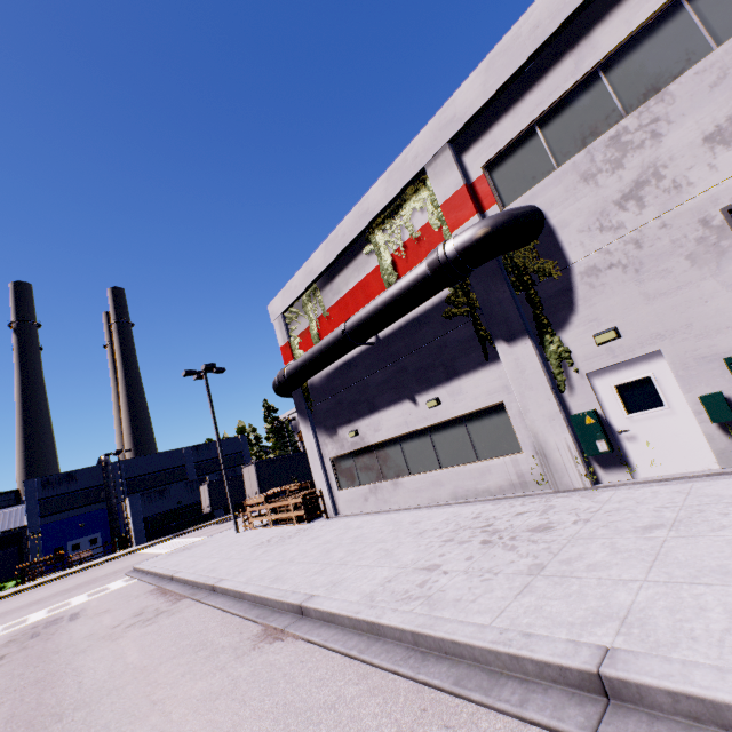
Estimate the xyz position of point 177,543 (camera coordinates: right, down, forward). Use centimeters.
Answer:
(-1480, 1399, 2880)

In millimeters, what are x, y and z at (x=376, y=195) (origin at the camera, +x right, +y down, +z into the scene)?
(383, -6022, 12891)

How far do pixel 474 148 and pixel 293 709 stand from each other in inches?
487

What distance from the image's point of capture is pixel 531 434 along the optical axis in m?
9.49

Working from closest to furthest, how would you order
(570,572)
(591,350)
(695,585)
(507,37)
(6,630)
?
(695,585) → (570,572) → (591,350) → (507,37) → (6,630)

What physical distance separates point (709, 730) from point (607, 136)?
9.73 metres

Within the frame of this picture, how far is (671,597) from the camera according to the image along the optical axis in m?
3.58

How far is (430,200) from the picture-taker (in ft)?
37.5

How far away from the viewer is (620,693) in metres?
2.84

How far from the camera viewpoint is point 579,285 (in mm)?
8594

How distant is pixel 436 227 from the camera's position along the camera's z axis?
11.4m

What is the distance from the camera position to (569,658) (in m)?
3.16

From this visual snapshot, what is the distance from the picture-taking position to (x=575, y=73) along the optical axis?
8.33m

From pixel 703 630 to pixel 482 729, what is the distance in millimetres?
2020

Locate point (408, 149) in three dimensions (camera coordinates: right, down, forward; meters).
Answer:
(1.37, -6.93, 11.70)

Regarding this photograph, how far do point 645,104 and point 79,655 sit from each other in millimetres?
17165

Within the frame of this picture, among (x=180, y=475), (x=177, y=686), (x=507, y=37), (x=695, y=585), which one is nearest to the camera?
(x=695, y=585)

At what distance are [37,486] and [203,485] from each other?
64.5ft

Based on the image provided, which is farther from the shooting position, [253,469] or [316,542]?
[253,469]

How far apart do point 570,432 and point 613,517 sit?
3.01 m

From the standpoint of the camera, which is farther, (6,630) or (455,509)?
(6,630)

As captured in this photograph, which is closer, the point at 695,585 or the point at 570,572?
the point at 695,585

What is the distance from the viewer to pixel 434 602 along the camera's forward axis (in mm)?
5027
